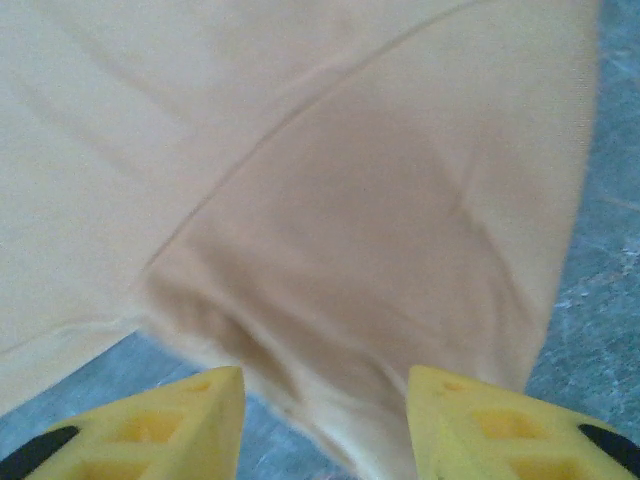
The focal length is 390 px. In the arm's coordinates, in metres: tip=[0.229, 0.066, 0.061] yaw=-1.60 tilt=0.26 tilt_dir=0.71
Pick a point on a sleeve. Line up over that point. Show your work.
Sleeve: at (400, 231)
Spot straight below the gripper: (350, 298)
Offset right in the picture ≈ 0.017 m
Offset up in the picture ≈ 0.026 m
Picture right, in the arm's axes = (cos(yaw), sin(yaw)) = (cos(-1.60), sin(-1.60)) = (-0.029, -1.000)
Picture up, in the arm's axes = (-sin(yaw), cos(yaw)) = (1.000, -0.029)
Move = offset right × picture right + offset up × picture up = 0.017 × (-0.029, -1.000) + 0.026 × (1.000, -0.029) = (0.026, -0.018) m
New position = tip + move = (0.229, 0.066) + (0.026, -0.018) = (0.255, 0.048) m
Distance to move = √(0.026² + (-0.018)²) = 0.032 m
Lined up before the move (within 0.02 m)? 0.032 ≥ 0.02, so no
